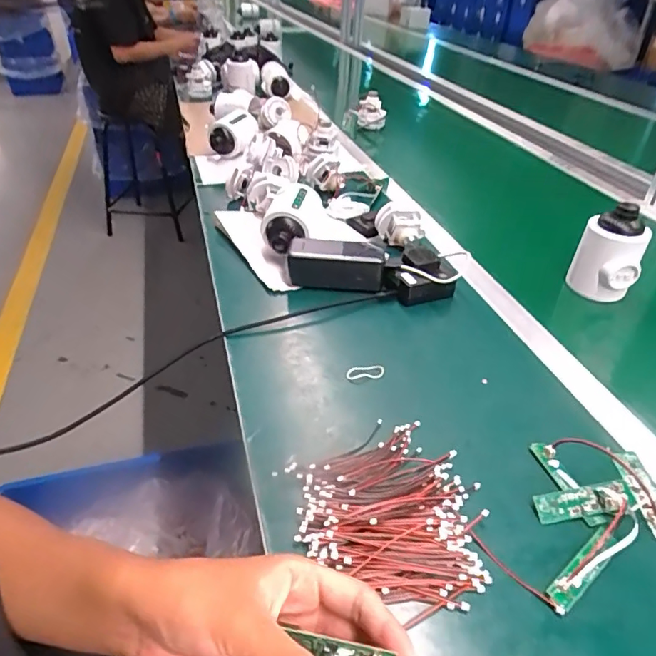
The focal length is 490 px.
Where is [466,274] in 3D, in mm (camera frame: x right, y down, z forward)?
(188, -72, 671)

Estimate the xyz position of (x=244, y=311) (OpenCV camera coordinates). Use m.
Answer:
(-0.111, -0.021, 0.657)

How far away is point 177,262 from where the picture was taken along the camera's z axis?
2234 millimetres

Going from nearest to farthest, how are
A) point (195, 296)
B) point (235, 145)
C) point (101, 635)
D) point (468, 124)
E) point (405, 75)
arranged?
point (101, 635) → point (235, 145) → point (468, 124) → point (405, 75) → point (195, 296)

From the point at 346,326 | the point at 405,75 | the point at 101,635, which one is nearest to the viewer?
the point at 101,635

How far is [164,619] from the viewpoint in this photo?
0.802 ft

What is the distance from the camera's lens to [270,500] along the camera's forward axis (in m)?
0.414

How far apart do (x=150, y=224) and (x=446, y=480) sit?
219.4cm

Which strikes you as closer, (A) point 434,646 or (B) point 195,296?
(A) point 434,646

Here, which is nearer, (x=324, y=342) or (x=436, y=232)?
(x=324, y=342)

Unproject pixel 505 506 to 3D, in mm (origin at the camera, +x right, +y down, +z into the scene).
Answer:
(152, 153, 422)

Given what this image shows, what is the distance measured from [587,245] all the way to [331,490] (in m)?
0.468

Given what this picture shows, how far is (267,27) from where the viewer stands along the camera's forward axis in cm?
202.9

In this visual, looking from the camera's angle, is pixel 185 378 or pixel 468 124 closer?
pixel 468 124

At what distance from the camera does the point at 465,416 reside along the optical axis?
49.5cm

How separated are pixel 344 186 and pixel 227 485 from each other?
24.25 inches

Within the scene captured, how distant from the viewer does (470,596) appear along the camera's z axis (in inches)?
14.08

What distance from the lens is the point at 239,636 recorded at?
23.2cm

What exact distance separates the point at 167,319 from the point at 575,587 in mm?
2121

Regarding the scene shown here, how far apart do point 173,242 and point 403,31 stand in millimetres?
1283

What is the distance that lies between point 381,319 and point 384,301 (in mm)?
32

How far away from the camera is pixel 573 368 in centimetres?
54.7

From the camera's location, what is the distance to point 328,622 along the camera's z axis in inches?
10.73
